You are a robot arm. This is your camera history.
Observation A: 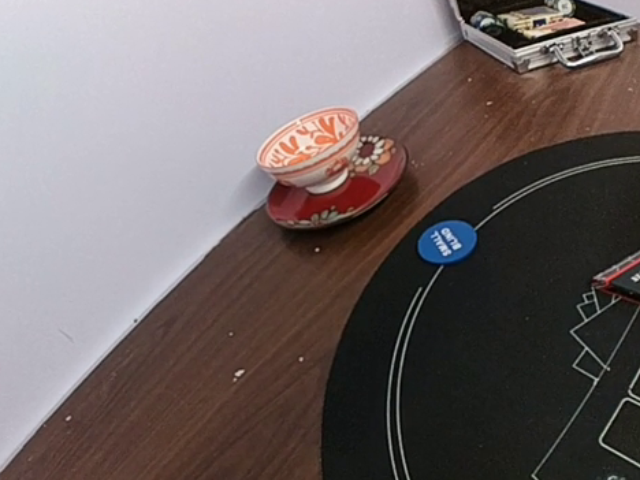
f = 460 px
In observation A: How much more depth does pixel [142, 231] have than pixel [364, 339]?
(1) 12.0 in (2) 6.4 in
2
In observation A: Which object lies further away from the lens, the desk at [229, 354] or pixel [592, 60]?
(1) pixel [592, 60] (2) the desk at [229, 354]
1
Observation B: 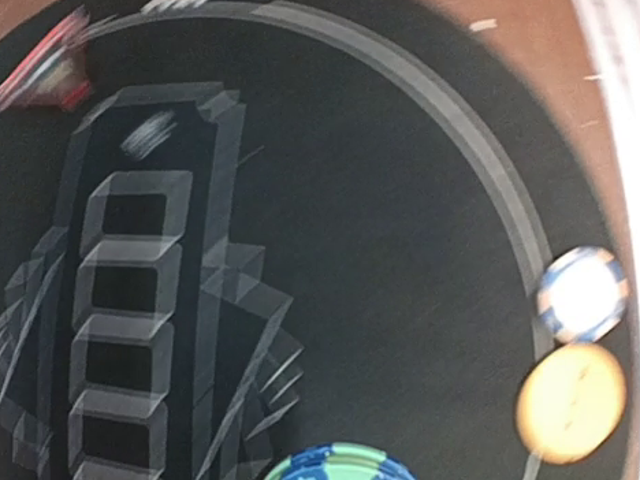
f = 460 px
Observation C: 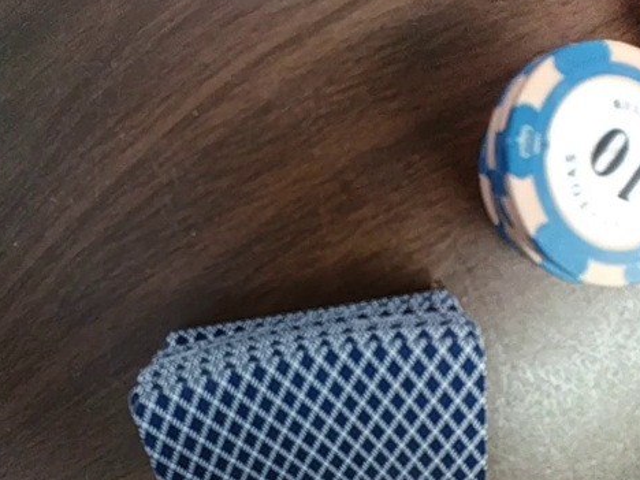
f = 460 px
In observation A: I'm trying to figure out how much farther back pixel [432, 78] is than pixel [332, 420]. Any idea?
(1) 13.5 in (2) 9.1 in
1
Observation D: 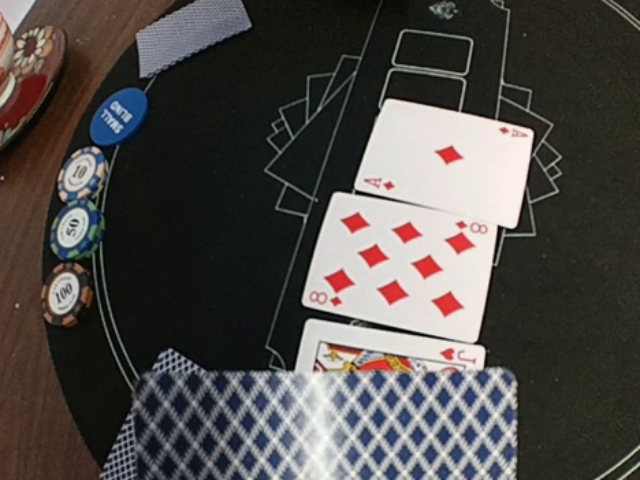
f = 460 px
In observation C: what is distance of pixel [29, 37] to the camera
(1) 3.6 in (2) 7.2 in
1
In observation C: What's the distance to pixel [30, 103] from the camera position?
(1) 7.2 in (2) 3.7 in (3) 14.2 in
2
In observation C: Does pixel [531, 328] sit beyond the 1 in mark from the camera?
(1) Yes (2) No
1
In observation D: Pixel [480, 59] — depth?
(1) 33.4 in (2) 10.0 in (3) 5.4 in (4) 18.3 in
2
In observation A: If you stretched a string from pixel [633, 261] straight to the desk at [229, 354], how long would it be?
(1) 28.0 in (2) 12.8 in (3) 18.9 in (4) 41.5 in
2
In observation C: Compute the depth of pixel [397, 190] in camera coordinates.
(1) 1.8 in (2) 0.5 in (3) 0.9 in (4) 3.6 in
4
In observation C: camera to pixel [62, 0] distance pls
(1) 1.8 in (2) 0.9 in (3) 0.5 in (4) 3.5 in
4
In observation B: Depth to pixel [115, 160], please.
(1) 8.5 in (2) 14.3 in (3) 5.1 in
1
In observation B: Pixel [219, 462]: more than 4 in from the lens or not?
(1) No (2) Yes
2
